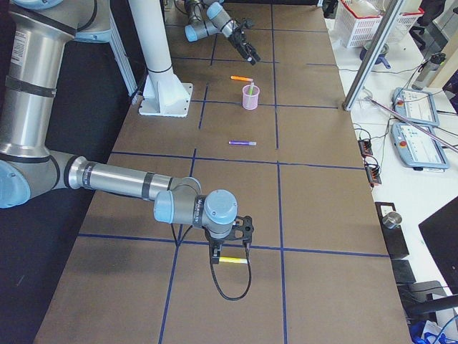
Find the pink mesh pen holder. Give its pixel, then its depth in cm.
(250, 97), 140.8 cm
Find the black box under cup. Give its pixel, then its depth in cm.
(395, 239), 106.5 cm
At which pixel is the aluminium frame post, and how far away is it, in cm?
(390, 13), 102.6 cm
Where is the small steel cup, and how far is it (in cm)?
(391, 221), 107.6 cm
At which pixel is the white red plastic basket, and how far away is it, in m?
(358, 22), 1.803 m
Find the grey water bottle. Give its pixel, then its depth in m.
(423, 76), 1.617 m
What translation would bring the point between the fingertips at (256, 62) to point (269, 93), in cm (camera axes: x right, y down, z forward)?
10.1, 7.7, 25.2
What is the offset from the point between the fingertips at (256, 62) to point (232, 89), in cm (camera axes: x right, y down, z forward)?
-11.3, 5.0, 27.3
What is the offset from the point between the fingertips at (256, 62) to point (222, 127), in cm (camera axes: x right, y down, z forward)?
-16.3, 29.3, 10.0
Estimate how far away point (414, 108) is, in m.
1.857
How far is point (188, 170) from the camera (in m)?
1.219
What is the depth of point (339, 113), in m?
1.421
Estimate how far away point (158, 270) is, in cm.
96.1
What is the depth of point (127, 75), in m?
1.343
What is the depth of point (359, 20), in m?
1.785
